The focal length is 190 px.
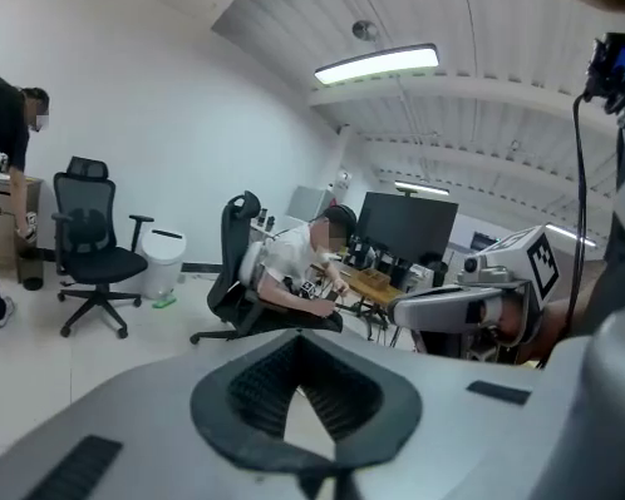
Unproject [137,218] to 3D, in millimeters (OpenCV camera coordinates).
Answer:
(-1203, -203, 990)

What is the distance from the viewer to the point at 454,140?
221.9cm

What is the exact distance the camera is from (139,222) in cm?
100.2

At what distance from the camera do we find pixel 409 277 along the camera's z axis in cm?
241.5

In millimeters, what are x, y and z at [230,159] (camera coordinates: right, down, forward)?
(-934, -1037, 1911)

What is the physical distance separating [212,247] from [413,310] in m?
2.375

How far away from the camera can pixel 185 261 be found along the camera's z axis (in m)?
1.913

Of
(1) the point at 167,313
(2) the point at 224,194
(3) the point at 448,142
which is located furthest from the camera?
(3) the point at 448,142

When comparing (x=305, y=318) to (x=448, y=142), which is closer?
(x=305, y=318)

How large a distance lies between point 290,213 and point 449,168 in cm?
319.6

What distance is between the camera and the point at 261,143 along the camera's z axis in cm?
212.4

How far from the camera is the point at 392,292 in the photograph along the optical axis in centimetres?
149.9

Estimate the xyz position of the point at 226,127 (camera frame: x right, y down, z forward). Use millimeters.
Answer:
(-934, -1359, 1721)

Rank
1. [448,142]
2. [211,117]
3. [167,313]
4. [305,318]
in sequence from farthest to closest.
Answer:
[448,142] > [211,117] > [167,313] > [305,318]

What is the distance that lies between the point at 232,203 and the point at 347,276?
1034mm

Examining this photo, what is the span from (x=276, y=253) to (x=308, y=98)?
2.688m

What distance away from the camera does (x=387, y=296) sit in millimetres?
1334

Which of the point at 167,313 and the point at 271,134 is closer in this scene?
the point at 167,313

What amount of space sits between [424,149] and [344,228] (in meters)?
2.905

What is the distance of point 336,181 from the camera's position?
3.182m

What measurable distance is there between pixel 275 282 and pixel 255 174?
179.2 cm

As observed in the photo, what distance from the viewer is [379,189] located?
4795mm

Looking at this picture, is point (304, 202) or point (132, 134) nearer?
point (132, 134)
